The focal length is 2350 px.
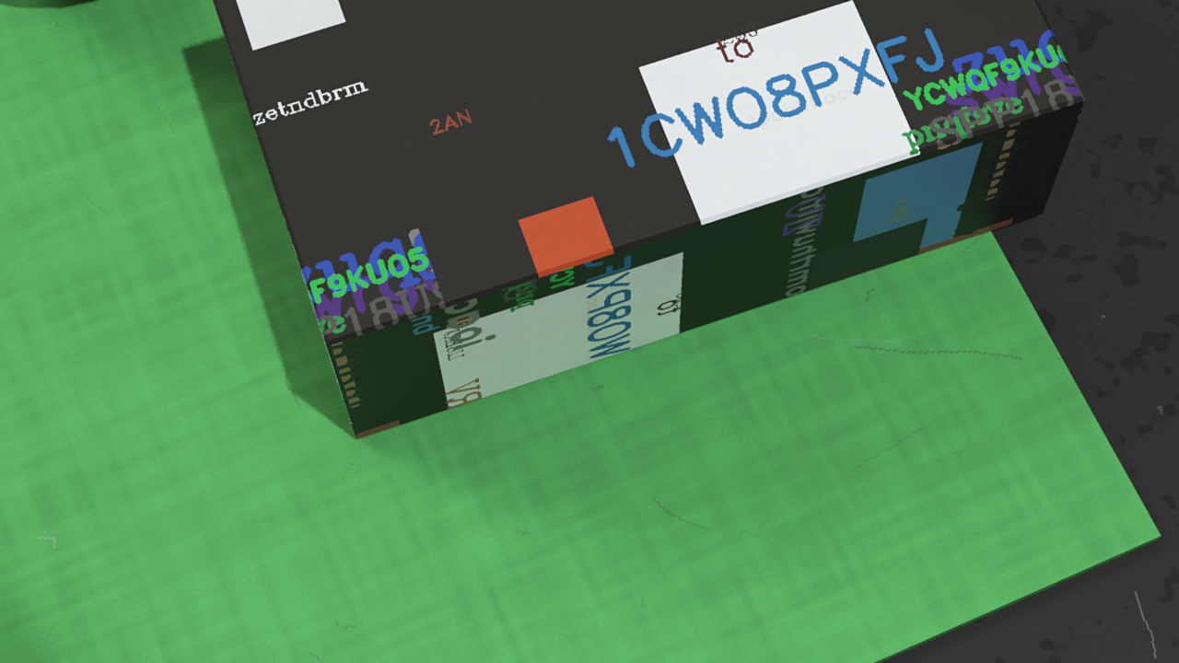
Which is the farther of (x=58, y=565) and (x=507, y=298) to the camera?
(x=58, y=565)

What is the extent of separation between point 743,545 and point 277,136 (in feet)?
0.44

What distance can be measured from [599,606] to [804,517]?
49 millimetres

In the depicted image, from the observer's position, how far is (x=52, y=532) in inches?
20.35

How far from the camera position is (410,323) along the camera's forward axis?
0.48 metres

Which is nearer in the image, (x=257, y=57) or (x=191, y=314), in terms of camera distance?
(x=257, y=57)

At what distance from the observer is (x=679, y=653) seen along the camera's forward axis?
1.655ft

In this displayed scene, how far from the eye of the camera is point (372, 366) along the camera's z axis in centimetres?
48.9

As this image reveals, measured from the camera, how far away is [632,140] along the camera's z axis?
0.49 meters

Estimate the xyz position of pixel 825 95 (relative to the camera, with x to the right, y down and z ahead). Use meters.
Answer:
(0.049, -0.049, 0.491)

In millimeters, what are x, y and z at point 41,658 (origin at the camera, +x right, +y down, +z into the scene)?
(-118, 71, 506)

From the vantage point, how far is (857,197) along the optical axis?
1.625 feet

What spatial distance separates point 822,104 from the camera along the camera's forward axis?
1.607 ft

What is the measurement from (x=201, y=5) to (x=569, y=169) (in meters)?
0.13

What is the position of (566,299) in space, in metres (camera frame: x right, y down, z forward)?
(-0.005, -0.007, 0.492)

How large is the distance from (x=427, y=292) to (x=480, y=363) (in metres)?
0.04

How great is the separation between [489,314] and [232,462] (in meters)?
0.08

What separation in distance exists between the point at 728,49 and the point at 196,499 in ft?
0.50

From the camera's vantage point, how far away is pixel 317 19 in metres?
0.50

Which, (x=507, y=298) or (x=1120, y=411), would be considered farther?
(x=1120, y=411)

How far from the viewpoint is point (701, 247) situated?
491 millimetres
